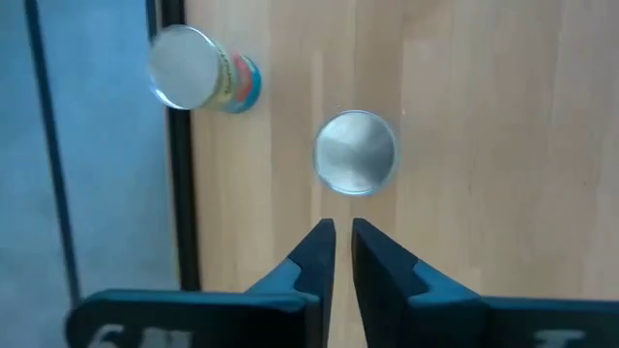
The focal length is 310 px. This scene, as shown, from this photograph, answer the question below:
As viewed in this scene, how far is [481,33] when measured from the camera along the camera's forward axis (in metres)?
0.300

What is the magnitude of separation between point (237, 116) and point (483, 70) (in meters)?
0.264

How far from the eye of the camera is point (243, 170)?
373 millimetres

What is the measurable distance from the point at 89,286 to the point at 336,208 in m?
1.720

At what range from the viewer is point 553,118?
11.74 inches

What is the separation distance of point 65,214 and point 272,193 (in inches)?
63.84

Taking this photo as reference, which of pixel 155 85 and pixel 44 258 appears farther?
pixel 44 258

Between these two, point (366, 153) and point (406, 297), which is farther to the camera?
point (366, 153)

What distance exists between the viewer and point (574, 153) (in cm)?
29.9

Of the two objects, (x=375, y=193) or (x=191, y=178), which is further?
(x=191, y=178)

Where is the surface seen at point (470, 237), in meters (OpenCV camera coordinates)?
(0.168, 0.064, 0.331)

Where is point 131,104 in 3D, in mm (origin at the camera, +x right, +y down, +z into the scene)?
(-771, -308, 1322)

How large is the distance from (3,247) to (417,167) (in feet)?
7.199

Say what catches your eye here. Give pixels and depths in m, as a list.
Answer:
- upright can (357, 153): 0.245 m

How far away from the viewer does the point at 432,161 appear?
12.90 inches

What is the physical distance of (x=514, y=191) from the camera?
0.316 metres

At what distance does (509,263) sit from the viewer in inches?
12.88

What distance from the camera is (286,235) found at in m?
0.374
